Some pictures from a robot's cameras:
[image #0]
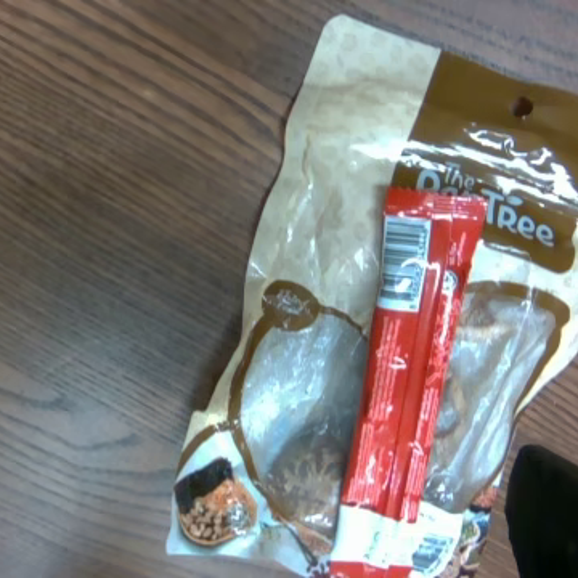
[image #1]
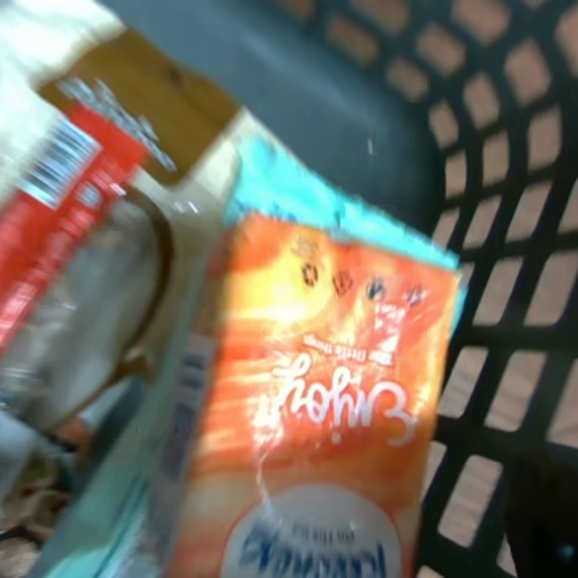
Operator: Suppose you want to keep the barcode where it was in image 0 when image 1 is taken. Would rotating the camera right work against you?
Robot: Yes.
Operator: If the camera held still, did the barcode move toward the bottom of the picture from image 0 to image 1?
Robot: No.
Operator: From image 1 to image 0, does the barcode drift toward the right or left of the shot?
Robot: Right.
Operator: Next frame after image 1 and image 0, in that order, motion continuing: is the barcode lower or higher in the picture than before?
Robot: Lower.
